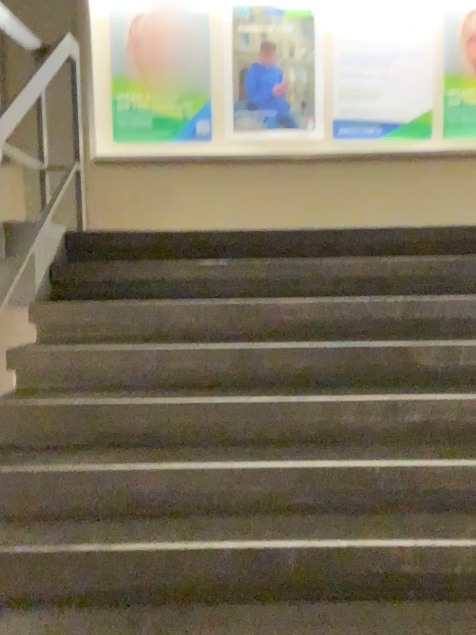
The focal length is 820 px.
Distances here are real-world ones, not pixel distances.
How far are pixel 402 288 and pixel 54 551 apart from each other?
1.91 m

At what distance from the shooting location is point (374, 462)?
2.45m

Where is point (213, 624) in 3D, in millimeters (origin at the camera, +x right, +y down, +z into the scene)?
(-66, 809, 2132)

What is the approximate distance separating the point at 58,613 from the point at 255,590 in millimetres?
531

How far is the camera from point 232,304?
353cm

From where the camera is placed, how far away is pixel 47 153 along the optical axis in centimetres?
369

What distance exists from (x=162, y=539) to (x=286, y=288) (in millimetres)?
1537

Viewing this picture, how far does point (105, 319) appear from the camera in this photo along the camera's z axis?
348 cm

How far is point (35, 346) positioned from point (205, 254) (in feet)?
2.91

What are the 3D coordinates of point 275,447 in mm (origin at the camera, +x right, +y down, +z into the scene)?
(124, 437, 2739)

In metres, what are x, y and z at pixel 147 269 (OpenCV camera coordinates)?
(-0.41, -0.22, 3.72)

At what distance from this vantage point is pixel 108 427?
107 inches

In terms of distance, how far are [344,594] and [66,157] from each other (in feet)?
8.08

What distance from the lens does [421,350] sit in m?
3.00

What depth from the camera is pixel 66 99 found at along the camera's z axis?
155 inches

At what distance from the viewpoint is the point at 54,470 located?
8.35ft

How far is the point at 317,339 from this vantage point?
3267mm
